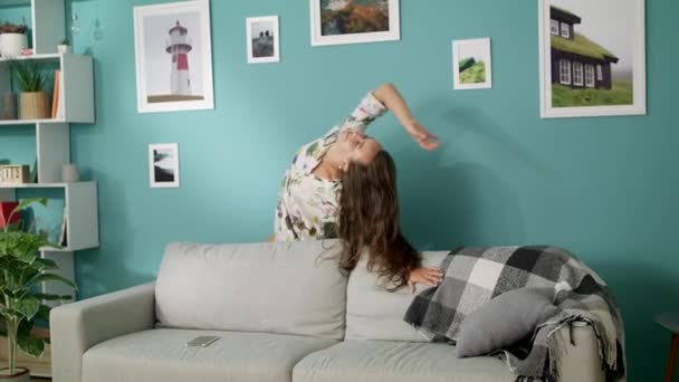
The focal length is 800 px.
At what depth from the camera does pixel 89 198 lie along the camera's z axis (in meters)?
4.55

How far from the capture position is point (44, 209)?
4.69 meters

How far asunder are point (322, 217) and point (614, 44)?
1545mm

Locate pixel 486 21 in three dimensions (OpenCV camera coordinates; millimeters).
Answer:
(699, -805, 3814)

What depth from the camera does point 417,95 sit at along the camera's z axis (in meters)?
3.94

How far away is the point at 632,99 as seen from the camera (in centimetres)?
363

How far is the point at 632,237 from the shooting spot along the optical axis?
12.0 ft

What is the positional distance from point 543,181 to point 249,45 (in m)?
1.67

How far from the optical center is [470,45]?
3828 millimetres

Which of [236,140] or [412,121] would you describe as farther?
[236,140]

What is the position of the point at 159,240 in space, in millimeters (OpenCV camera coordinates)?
(-1013, 279, 4504)

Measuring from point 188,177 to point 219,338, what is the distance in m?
1.31

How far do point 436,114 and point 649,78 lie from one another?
981 mm

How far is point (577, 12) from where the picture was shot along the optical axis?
368cm

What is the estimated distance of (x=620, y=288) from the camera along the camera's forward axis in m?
3.70

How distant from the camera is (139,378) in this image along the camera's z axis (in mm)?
3189

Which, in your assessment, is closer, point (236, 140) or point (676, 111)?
point (676, 111)

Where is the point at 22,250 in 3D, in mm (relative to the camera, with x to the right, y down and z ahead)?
(-1516, 286, 3840)

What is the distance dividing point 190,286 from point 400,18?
5.38 feet

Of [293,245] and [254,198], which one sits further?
[254,198]

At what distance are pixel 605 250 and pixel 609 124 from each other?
1.91ft
